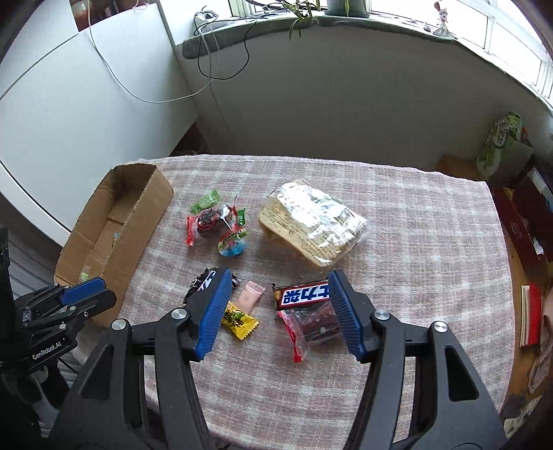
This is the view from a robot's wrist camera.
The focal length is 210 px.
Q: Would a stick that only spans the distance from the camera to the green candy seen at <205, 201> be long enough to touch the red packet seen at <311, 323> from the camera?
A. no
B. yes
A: B
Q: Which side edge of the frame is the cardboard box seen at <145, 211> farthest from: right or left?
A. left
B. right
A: B
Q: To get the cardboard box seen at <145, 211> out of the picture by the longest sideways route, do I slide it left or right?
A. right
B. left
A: A
